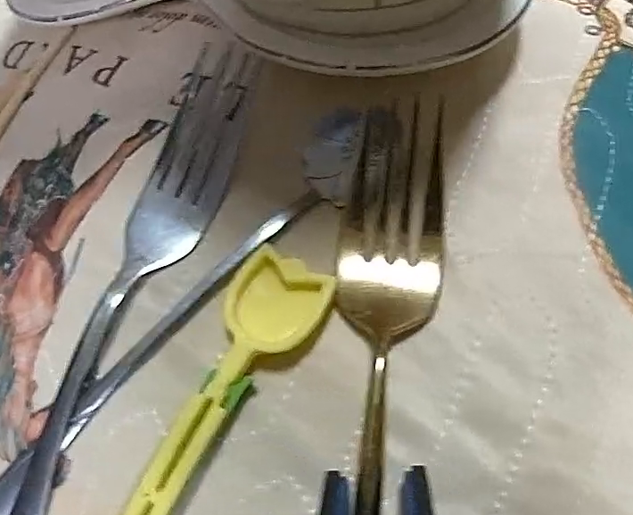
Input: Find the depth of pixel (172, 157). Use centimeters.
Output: Around 15.3 cm.
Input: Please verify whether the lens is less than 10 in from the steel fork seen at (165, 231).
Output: Yep.
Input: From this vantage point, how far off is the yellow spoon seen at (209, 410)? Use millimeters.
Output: The yellow spoon seen at (209, 410) sits about 121 mm away.
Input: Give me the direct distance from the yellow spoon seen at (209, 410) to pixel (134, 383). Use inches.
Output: Just about 1.0 in.
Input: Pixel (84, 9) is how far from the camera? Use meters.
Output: Estimated at 0.152 m.
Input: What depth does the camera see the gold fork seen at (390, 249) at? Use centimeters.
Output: I'd say 13.6 cm.
